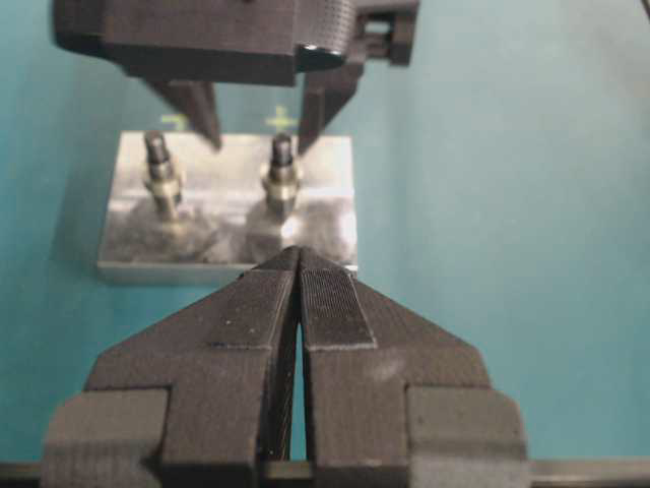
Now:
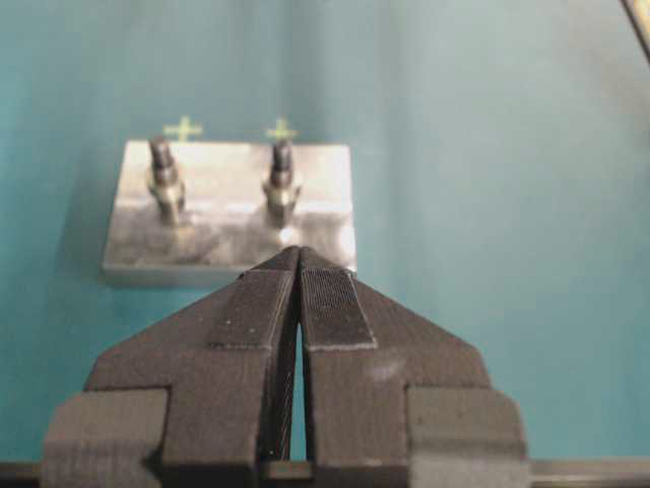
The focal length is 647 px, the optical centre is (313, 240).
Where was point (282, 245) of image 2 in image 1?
[283, 243]
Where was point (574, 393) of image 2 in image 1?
[582, 392]
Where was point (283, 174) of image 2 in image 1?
[283, 169]
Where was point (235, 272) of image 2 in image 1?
[234, 272]
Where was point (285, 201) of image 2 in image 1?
[285, 197]
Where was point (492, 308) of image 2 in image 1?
[498, 304]
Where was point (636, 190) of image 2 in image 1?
[646, 180]
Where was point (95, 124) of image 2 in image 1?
[90, 115]
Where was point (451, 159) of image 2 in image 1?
[455, 148]
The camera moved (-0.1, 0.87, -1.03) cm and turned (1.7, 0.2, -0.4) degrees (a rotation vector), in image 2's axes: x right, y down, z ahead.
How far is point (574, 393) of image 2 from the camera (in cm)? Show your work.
In image 1: (582, 392)
Lens distortion: small
Without the rotation = (582, 392) rotated by (-1.7, -0.2, 0.4) degrees = (580, 414)
Disparity in y = 414 - 393 = 21 px
Pixels from centre = 414 - 240 = 174 px
Depth = (focal length × move down - pixels from centre × move ahead) / disparity = (647 × 0.87 - 174 × (-1.03)) / 21 = (562.89 - (-179.22)) / 21 = 742.11 / 21 = 35.3 cm
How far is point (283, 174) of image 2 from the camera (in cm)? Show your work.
In image 1: (283, 169)
Lens distortion: small
Without the rotation = (283, 169) rotated by (-1.7, -0.2, 0.4) degrees = (281, 188)
Disparity in y = 188 - 174 = 14 px
Pixels from centre = 188 - 240 = -52 px
Depth = (focal length × move down - pixels from centre × move ahead) / disparity = (647 × 0.87 - (-52) × (-1.03)) / 14 = (562.89 - 53.56) / 14 = 509.33 / 14 = 36.4 cm
